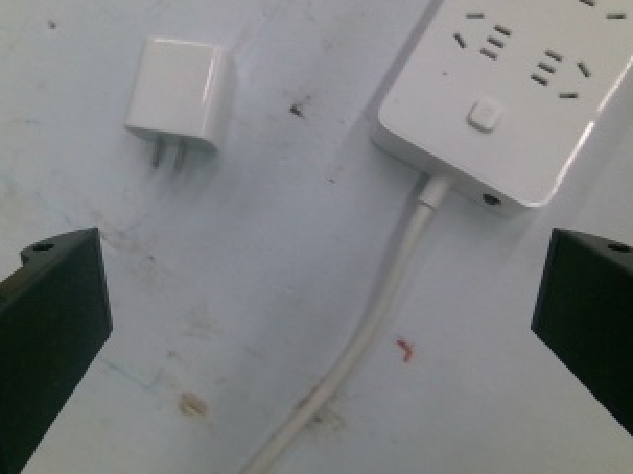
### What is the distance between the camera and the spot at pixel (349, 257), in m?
Approx. 0.234 m

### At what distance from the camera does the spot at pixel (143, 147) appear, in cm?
Approx. 24.3 cm

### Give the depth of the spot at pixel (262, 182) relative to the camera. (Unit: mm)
Approx. 239 mm

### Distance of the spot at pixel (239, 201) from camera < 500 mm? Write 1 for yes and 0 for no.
1

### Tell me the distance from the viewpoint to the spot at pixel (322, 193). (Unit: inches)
Approx. 9.4 in

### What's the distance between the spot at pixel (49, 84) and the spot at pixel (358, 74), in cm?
Approx. 17.6 cm

